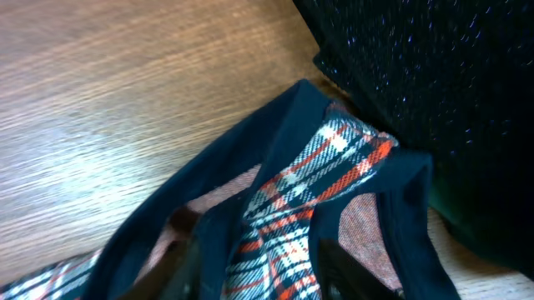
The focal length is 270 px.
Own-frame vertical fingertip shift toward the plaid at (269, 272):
down
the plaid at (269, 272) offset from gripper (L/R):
right by 0.003 m
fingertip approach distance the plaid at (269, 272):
0.041 m
